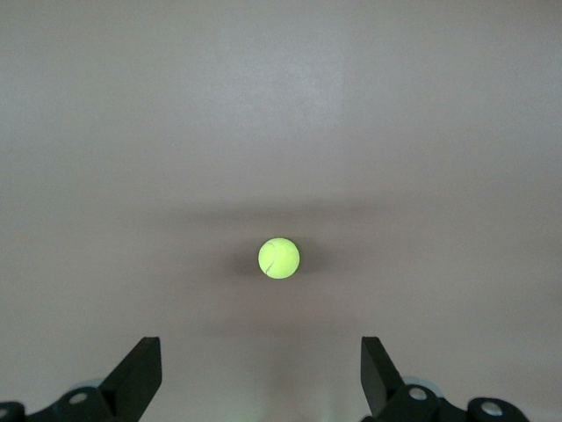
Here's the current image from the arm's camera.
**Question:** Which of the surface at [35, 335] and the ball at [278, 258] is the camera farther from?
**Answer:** the surface at [35, 335]

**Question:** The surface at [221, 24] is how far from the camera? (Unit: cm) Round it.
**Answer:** Around 51 cm.

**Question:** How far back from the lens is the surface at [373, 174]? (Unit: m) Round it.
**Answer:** Close to 0.56 m.

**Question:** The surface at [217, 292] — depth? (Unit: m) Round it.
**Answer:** I'd say 0.60 m.

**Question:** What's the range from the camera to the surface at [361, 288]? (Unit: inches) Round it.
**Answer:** It's about 24 in away.

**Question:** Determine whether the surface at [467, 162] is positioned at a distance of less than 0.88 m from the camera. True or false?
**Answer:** true

